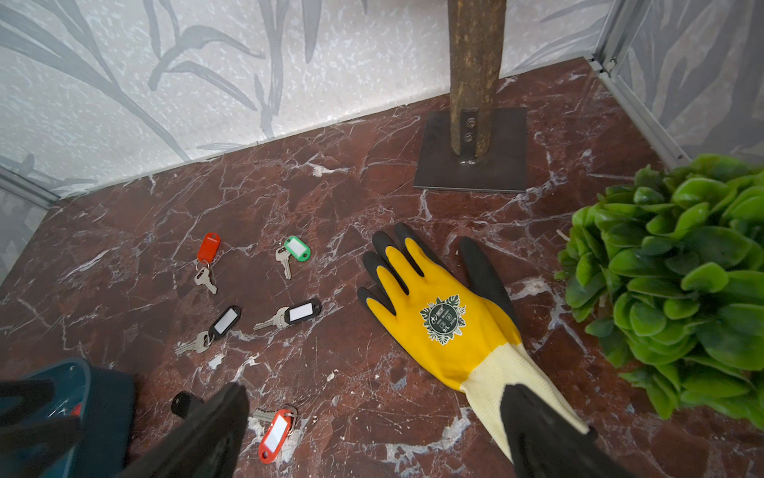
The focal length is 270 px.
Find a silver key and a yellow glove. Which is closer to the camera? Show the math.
Silver key: at (203, 276), depth: about 40.5 cm
Yellow glove: at (460, 334), depth: about 25.9 cm
Depths: 25.9 < 40.5
Closer to the camera: yellow glove
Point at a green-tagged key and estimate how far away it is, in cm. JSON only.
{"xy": [295, 246], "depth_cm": 38.6}
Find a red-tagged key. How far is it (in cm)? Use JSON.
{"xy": [208, 249], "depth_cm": 41.5}
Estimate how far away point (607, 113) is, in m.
0.360
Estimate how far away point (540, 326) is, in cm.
26.9
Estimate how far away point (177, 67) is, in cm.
44.3
